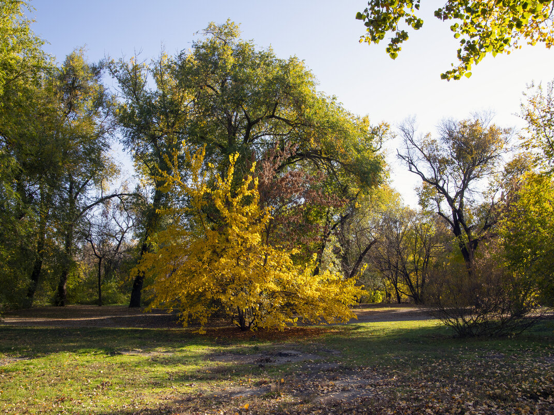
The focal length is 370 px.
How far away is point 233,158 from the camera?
12.6m

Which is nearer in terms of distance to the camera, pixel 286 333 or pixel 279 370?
pixel 279 370

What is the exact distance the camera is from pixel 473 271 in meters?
11.5

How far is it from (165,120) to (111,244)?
1326 centimetres

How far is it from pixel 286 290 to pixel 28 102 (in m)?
11.2

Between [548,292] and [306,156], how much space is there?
10.9 metres

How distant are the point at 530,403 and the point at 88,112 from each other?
26.0 m

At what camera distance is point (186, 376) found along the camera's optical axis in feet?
23.2

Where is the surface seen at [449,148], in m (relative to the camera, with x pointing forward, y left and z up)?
(26.04, -12.08, 4.17)

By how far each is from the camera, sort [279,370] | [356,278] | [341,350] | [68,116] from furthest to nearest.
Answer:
1. [68,116]
2. [356,278]
3. [341,350]
4. [279,370]

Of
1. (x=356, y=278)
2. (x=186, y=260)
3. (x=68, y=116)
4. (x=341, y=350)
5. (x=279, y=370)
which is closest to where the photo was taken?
(x=279, y=370)

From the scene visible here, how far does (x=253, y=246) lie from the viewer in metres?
11.8

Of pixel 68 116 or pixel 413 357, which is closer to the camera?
pixel 413 357

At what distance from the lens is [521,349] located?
349 inches

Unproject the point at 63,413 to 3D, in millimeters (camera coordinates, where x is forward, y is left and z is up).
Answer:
(4855, 2860, -2757)

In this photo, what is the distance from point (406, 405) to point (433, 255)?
29.2 m

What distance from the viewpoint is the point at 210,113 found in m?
17.4

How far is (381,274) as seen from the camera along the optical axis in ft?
97.9

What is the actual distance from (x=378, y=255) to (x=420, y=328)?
15.2 meters

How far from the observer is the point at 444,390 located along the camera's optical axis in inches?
221

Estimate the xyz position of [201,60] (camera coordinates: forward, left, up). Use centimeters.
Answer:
(1716, 357, 691)

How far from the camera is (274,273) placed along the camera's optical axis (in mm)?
11447

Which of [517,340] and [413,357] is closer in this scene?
[413,357]
